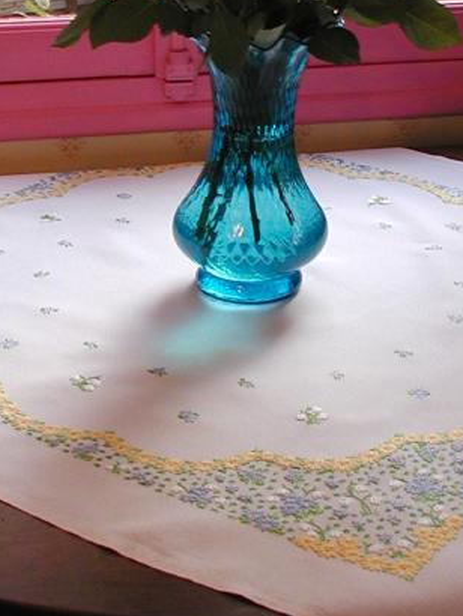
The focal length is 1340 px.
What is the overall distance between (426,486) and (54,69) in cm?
95

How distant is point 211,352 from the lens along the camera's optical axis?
1332 millimetres

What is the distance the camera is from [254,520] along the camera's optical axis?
3.50ft

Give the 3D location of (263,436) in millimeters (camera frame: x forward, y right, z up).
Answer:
(1184, 28, -111)

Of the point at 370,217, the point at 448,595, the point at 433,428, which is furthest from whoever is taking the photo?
the point at 370,217

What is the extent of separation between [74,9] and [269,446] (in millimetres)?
938

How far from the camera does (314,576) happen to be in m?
1.00

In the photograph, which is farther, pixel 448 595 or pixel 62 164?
pixel 62 164

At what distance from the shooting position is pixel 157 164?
1.91 m

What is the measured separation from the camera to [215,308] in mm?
1425

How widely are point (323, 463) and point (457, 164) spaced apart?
832 millimetres

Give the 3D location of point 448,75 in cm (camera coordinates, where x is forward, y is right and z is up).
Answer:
(194, 32, 34)

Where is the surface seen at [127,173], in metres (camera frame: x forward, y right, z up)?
(1.83, -0.14, 0.18)

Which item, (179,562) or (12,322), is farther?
(12,322)

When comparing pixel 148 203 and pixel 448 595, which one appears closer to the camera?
pixel 448 595

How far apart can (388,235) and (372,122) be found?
39cm

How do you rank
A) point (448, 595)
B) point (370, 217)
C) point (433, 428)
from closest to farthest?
point (448, 595)
point (433, 428)
point (370, 217)

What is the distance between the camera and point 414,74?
1.93m

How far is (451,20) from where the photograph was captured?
4.08ft

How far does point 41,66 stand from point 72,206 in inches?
9.6

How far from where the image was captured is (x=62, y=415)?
1221 mm

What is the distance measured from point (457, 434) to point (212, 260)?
349 mm

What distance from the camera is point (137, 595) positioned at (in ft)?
3.23
